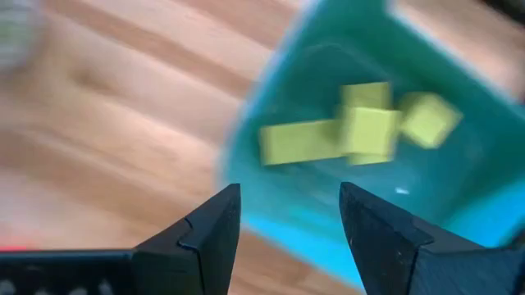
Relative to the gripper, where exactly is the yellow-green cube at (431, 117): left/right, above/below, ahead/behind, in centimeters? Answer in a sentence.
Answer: I'd say 10.0 centimeters right, 1.2 centimeters up and 8.0 centimeters forward.
